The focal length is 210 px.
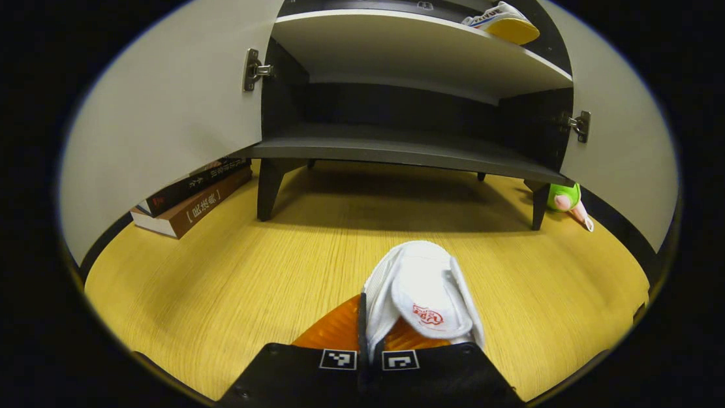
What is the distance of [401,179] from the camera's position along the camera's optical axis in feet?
1.491

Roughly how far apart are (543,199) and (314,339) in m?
0.359

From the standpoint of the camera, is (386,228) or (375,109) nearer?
(386,228)

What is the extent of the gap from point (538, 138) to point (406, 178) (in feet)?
0.995

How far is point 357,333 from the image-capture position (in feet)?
0.293

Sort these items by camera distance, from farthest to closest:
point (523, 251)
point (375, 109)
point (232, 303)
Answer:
point (375, 109), point (523, 251), point (232, 303)

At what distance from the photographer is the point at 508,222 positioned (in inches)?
11.65

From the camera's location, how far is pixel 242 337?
0.404ft

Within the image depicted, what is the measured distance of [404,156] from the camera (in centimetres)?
21.4

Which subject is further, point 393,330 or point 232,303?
point 232,303

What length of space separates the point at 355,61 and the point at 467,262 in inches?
16.47

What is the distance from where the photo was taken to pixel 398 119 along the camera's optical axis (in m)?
0.426

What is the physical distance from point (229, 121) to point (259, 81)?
72 mm

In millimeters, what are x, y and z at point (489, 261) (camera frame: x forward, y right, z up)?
(217, 157, -82)

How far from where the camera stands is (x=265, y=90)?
19.9 centimetres

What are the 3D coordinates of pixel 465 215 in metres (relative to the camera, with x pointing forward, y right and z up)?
(0.318, 0.172, -0.022)

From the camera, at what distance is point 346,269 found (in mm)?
215
